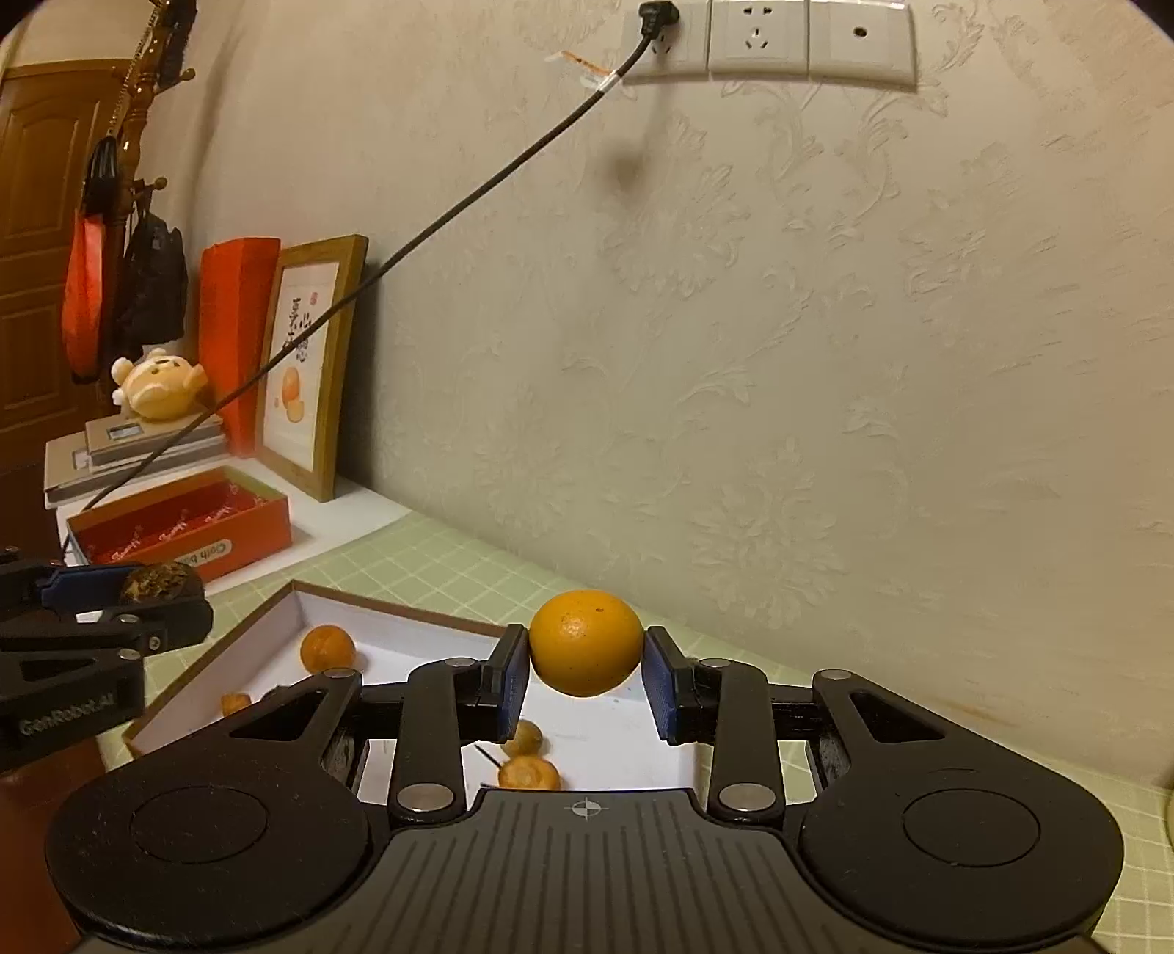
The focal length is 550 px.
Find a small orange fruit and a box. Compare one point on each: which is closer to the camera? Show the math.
Small orange fruit: pixel (585, 634), depth ~ 13.5 cm
Box: pixel (238, 525), depth ~ 47.9 cm
Depths: 13.5 < 47.9
Answer: small orange fruit
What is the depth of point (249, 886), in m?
0.04
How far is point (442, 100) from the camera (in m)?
0.51
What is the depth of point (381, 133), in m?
0.57
